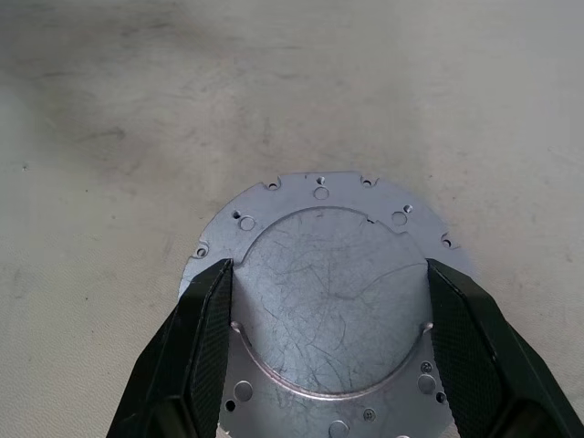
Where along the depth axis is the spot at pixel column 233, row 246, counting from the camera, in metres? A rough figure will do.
0.11m
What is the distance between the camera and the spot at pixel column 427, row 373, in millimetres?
92mm
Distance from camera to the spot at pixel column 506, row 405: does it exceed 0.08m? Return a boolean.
false
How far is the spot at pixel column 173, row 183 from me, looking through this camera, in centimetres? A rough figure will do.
16cm
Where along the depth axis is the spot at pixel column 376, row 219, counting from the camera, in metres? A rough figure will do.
0.11m
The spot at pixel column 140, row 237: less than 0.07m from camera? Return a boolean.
false
